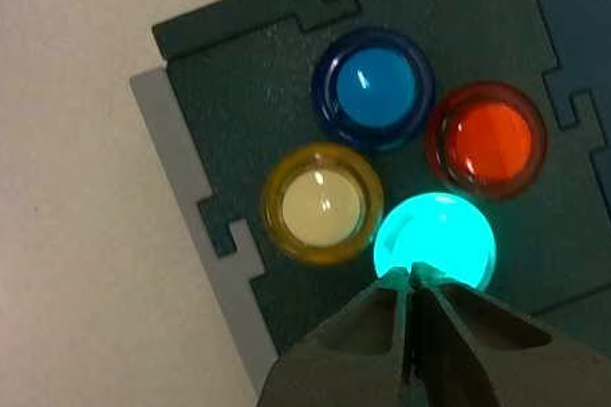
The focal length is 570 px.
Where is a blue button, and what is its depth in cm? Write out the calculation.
Pixel: (375, 90)
Endpoints: (336, 88), (416, 88)
Apparent span = 416 - 336 = 80 px
True span: about 2.0 cm
Distance from the camera = focal length * true span / apparent span = 570 * 2.0 / 80 = 14.2 cm
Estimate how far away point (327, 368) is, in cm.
8.2
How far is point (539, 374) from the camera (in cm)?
8.1
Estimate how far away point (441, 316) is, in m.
0.107
